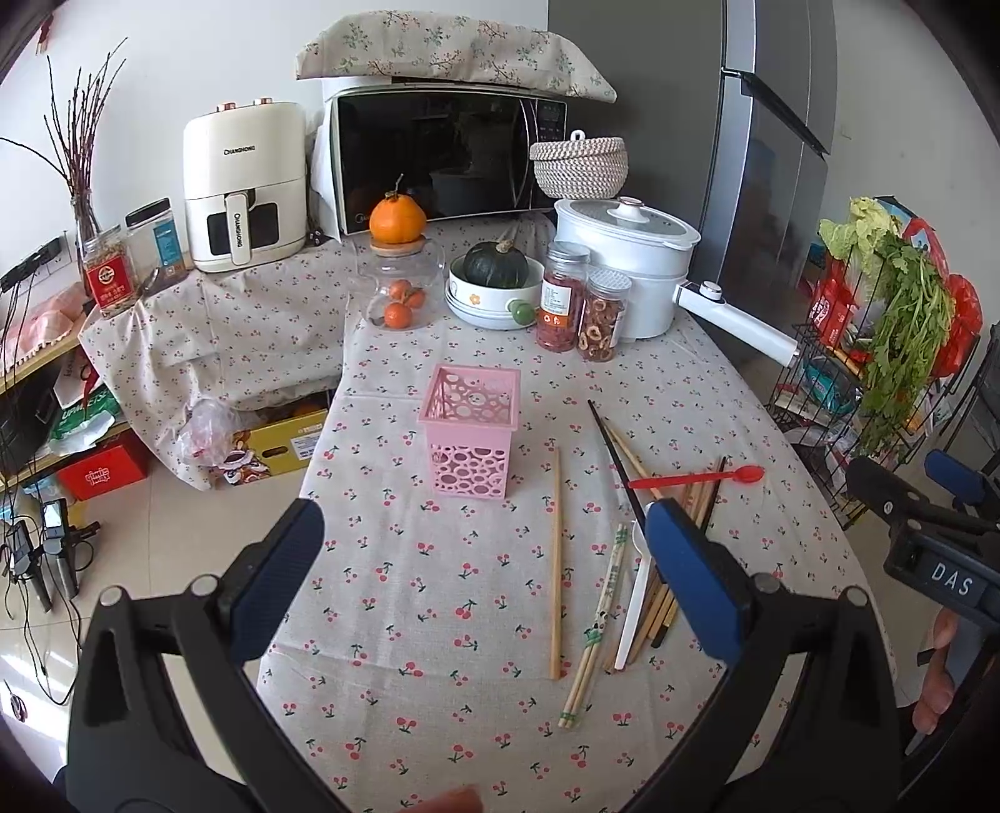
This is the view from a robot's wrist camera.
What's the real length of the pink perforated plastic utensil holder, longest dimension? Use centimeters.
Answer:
about 11.8cm
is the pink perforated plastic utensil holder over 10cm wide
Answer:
no
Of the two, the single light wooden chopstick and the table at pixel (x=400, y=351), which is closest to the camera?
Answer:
the single light wooden chopstick
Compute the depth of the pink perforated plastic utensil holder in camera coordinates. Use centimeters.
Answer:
about 29.7cm
